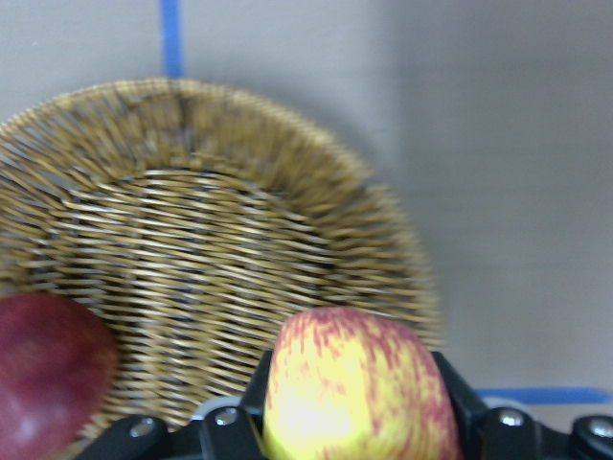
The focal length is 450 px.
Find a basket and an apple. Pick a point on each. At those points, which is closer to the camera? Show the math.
Basket: pixel (239, 192), depth ≈ 22.7 cm
Apple: pixel (354, 393), depth ≈ 11.0 cm
Comparison: 11.0 < 22.7
Answer: apple
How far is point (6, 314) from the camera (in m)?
0.182
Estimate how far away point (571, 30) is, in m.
0.213
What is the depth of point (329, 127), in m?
0.224
